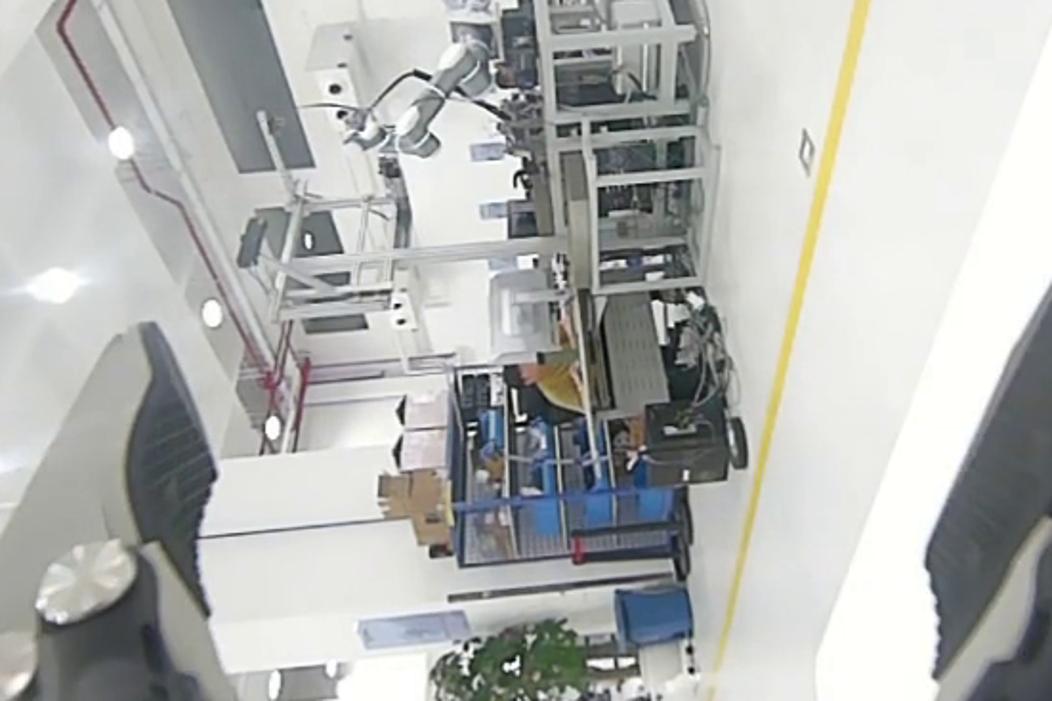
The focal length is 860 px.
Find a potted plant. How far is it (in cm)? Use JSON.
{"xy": [535, 659], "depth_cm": 590.8}
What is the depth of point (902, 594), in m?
0.60
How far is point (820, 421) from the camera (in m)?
2.94
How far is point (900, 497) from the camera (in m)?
0.60
